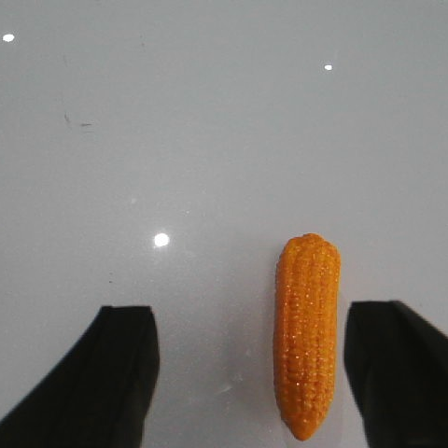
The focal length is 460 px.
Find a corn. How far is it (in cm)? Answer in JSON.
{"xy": [304, 340], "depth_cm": 29.4}
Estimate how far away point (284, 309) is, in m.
0.31
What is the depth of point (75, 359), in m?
0.09
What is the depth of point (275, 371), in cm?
29.6
